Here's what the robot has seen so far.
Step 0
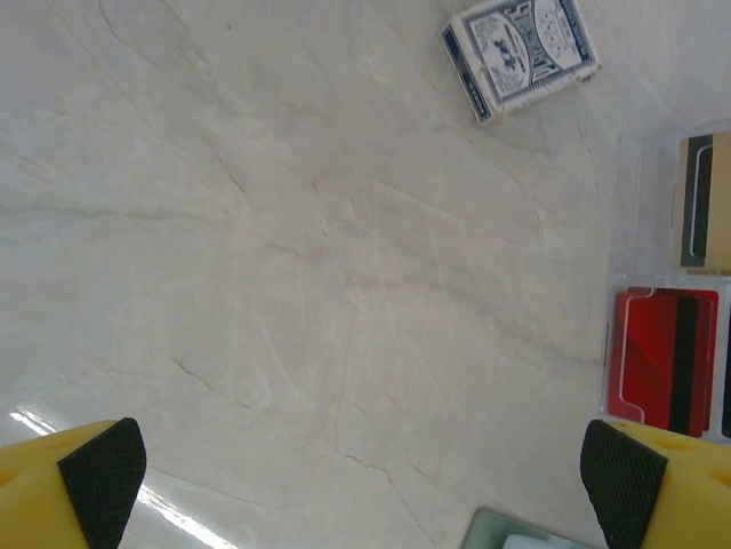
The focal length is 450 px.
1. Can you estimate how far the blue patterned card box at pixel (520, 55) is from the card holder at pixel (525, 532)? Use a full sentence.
The card holder at pixel (525, 532) and the blue patterned card box at pixel (520, 55) are 30.8 cm apart.
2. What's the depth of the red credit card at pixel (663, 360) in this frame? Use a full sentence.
In camera coordinates, the red credit card at pixel (663, 360) has a depth of 28.6 cm.
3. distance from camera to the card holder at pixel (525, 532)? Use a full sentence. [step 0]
From the lens, the card holder at pixel (525, 532) is about 29.8 cm away.
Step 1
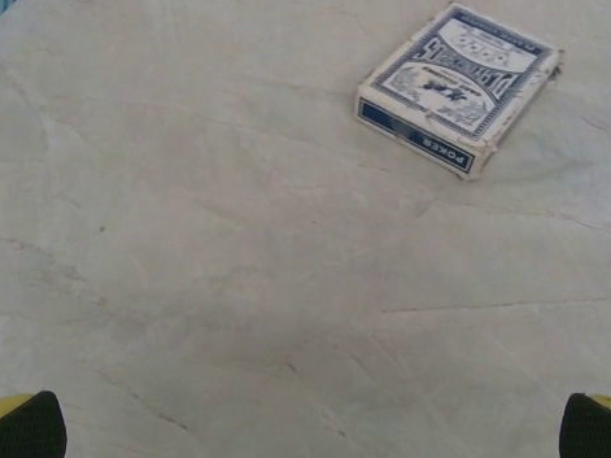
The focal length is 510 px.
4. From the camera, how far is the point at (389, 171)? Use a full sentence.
As far as I can tell, the point at (389, 171) is 23.0 cm from the camera.
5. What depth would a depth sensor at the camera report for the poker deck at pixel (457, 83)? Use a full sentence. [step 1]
The poker deck at pixel (457, 83) has a depth from the camera of 23.6 cm.
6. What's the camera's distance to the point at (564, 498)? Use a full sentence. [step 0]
The point at (564, 498) appears at a camera distance of 30.5 cm.
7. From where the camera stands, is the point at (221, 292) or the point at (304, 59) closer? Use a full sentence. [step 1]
Between the point at (221, 292) and the point at (304, 59), the lens is nearest to the point at (221, 292).
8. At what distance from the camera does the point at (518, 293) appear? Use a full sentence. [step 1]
Along the camera's viewing axis, the point at (518, 293) is 19.7 cm out.
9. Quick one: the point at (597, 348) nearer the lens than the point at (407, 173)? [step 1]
Yes
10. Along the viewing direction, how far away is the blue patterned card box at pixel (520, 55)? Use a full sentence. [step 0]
The camera's distance to the blue patterned card box at pixel (520, 55) comes out to 27.2 cm.
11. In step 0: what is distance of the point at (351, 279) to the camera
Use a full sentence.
The estimated depth of the point at (351, 279) from the camera is 26.6 cm.
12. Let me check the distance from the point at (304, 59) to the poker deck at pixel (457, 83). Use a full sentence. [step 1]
The point at (304, 59) and the poker deck at pixel (457, 83) are 8.4 cm apart.
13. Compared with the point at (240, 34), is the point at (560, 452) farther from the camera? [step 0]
Yes
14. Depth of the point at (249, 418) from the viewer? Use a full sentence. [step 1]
The depth of the point at (249, 418) is 17.0 cm.
